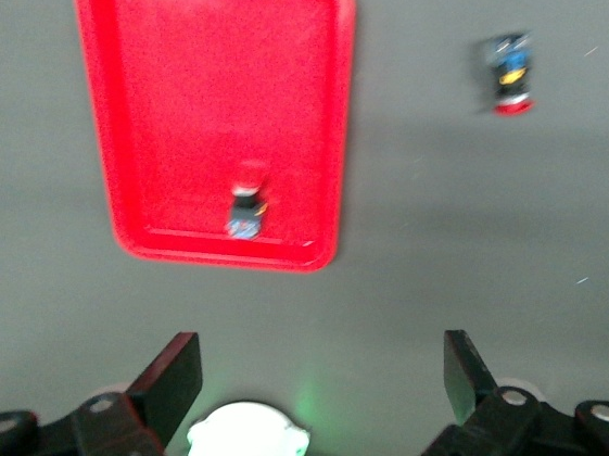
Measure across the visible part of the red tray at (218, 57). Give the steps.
Physical span ≈ 26.6 cm
Opposite edges: (92, 100), (346, 120)
Apparent span = √((346 - 92)² + (120 - 100)²) = 255 px
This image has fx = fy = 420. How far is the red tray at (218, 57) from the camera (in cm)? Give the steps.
Distance from the camera = focal length · physical span / apparent span = 420 · 26.6 / 255 = 43.8 cm
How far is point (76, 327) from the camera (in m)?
0.59
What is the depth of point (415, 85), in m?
0.45
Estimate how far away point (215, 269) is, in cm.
54.8
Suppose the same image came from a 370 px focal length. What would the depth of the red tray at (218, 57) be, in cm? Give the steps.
Distance from the camera = focal length · physical span / apparent span = 370 · 26.6 / 255 = 38.6 cm
